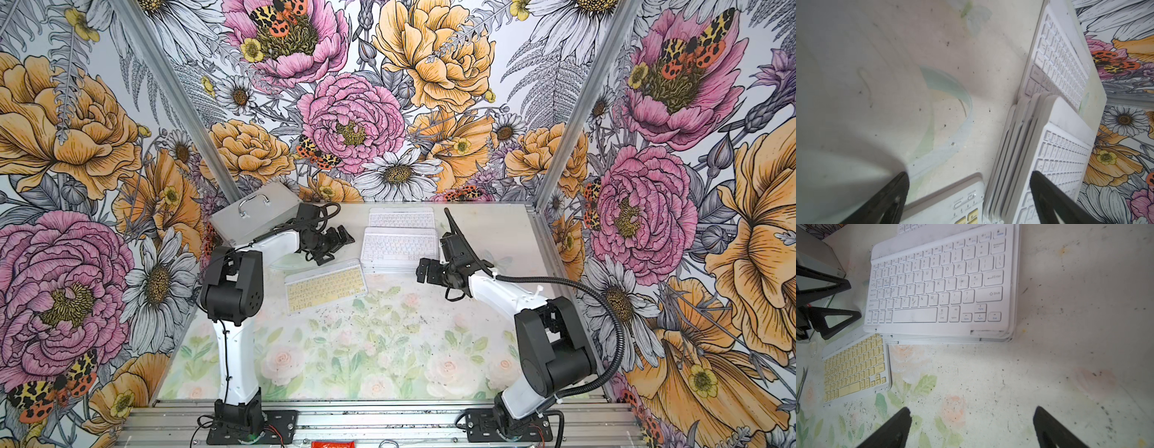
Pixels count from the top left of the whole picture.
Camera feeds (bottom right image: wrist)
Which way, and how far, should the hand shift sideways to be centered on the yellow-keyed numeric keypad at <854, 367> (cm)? Roughly 27.7 cm left.
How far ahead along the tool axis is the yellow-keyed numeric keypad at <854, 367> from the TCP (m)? Still 0.172 m.
